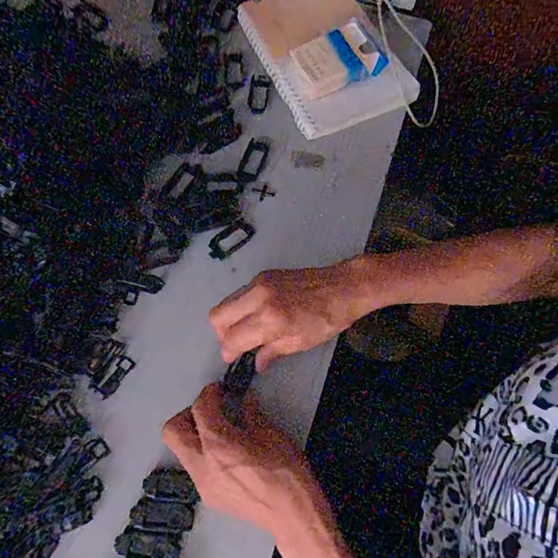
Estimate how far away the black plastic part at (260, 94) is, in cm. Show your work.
Endpoints: (261, 75), (255, 114)
Physical size ≈ 4.6 cm
Size in the image = √((261 - 255)² + (114 - 75)²) = 39 px
Focal length ≈ 400 px
Depth = focal length · physical size / size in the image = 400 · 4.6 / 39 = 47.2 cm
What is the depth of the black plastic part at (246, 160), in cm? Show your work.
Endpoints: (263, 141), (243, 184)
Physical size ≈ 5.2 cm
Size in the image = √((263 - 243)² + (184 - 141)²) = 47 px
Depth = focal length · physical size / size in the image = 400 · 5.2 / 47 = 44.3 cm
